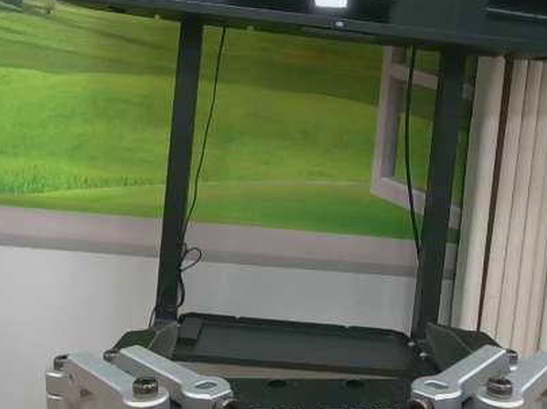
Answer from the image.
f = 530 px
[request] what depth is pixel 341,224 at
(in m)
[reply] Somewhere near 1.171m.
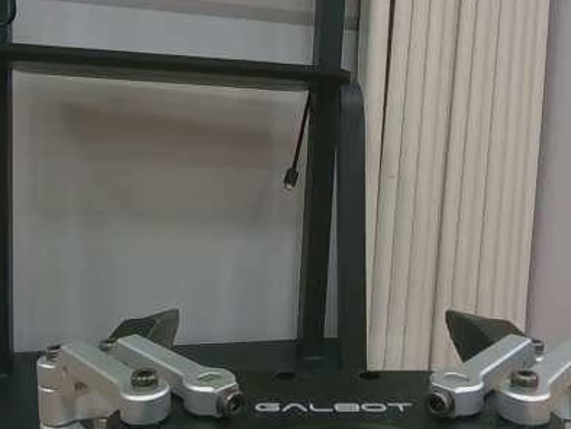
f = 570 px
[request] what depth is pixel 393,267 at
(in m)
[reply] Somewhere near 1.038m.
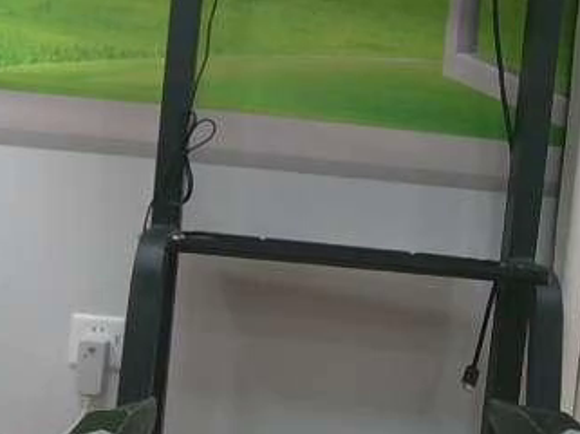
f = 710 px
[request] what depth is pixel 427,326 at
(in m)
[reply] Somewhere near 1.169m.
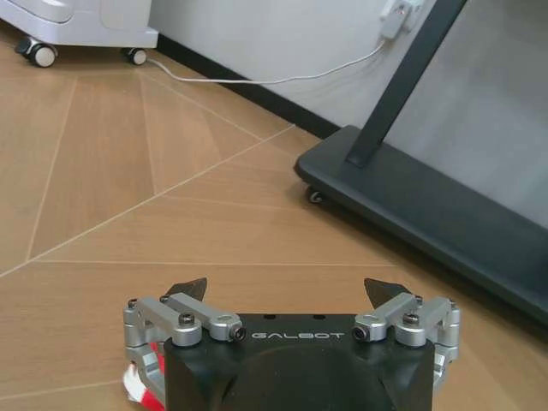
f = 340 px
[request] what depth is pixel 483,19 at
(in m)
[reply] Somewhere near 0.768m.
